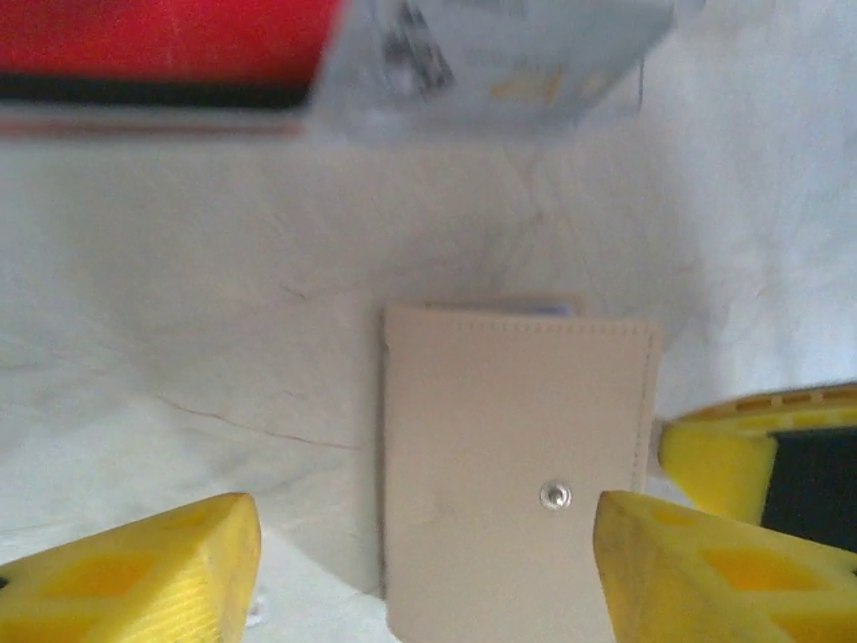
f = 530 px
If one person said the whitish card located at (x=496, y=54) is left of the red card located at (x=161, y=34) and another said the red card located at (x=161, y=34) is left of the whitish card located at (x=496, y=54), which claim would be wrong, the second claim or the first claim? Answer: the first claim
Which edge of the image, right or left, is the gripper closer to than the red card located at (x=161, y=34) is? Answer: right
